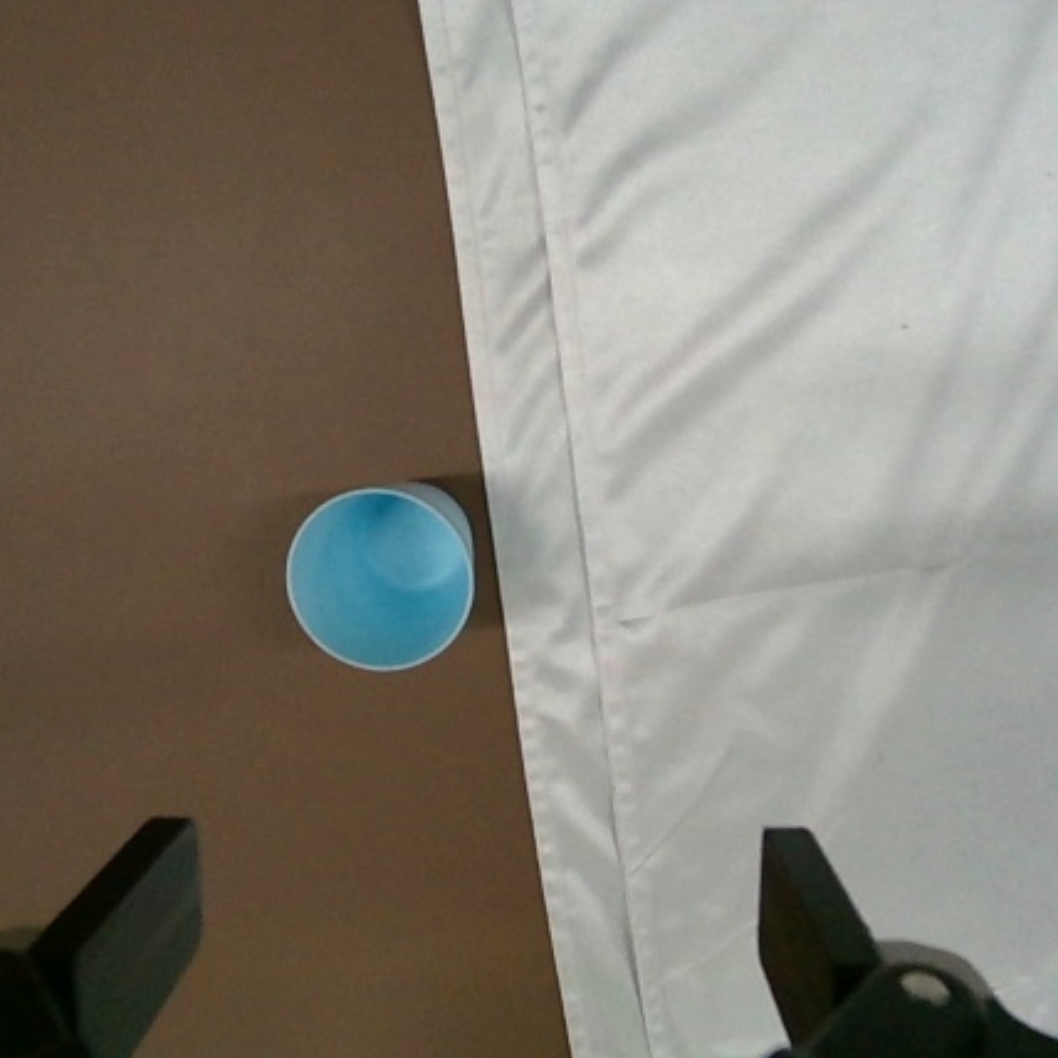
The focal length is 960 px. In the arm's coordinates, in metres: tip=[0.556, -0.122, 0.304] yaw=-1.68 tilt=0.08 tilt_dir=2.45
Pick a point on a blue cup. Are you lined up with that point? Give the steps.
Blue cup: pixel (381, 557)
Going straight down, the gripper lands at: (547, 540)
Offset right in the image ≈ -0.081 m
Offset up in the image ≈ -0.008 m
Image right, in the arm's axes = (cos(yaw), sin(yaw)) = (cos(-1.68), sin(-1.68)) = (-0.109, -0.994)
Image up, in the arm's axes = (-sin(yaw), cos(yaw)) = (0.994, -0.109)
Move = offset right × image right + offset up × image up = -0.081 × (-0.109, -0.994) + (-0.008) × (0.994, -0.109) = (0.001, 0.081) m
New position = tip + move = (0.556, -0.122) + (0.001, 0.081) = (0.557, -0.041) m
Distance to move = √(0.001² + 0.081²) = 0.081 m
Lined up (within 0.02 m)? 0.081 ≥ 0.02, so no
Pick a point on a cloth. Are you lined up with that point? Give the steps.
Cloth: pixel (893, 248)
Going straight down, the gripper lands at: (547, 540)
Offset right in the image ≈ 0.160 m
Offset up in the image ≈ 0.133 m
Image right, in the arm's axes = (cos(yaw), sin(yaw)) = (cos(-1.68), sin(-1.68)) = (-0.109, -0.994)
Image up, in the arm's axes = (-sin(yaw), cos(yaw)) = (0.994, -0.109)
Move = offset right × image right + offset up × image up = 0.160 × (-0.109, -0.994) + 0.133 × (0.994, -0.109) = (0.115, -0.174) m
New position = tip + move = (0.556, -0.122) + (0.115, -0.174) = (0.671, -0.296) m
Distance to move = √(0.115² + (-0.174)²) = 0.209 m
Lined up (within 0.02 m)? 0.209 ≥ 0.02, so no
